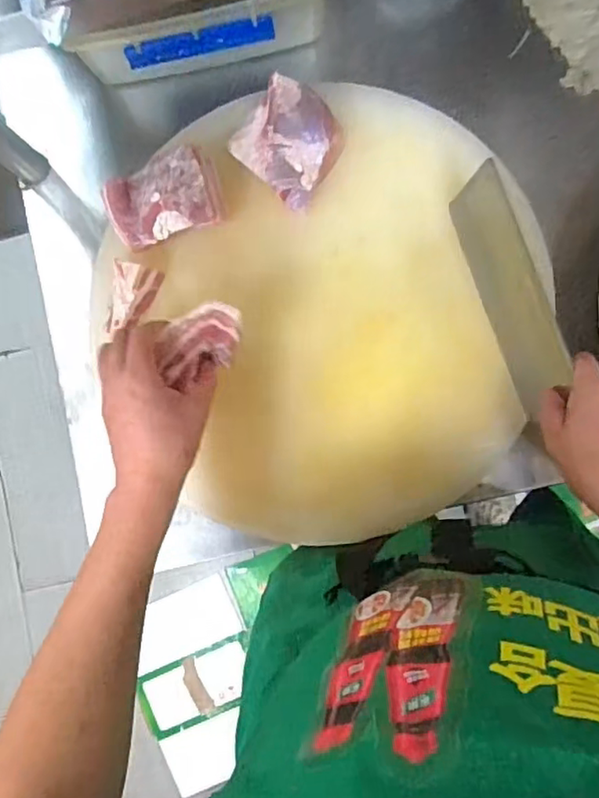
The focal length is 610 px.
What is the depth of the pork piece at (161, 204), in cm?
59.9
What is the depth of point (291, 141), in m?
0.580
